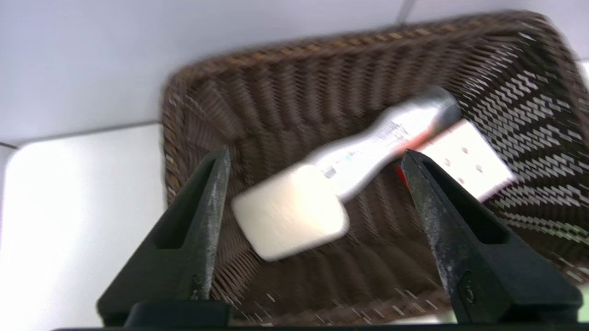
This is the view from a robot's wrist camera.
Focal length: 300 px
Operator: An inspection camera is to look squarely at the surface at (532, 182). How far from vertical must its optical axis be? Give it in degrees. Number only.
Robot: 75
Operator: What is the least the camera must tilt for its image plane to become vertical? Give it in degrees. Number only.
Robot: 76
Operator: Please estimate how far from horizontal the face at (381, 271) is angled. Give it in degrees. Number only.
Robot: 68
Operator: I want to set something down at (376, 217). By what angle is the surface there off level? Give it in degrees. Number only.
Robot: 1
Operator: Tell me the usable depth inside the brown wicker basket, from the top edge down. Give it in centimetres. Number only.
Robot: 10.4
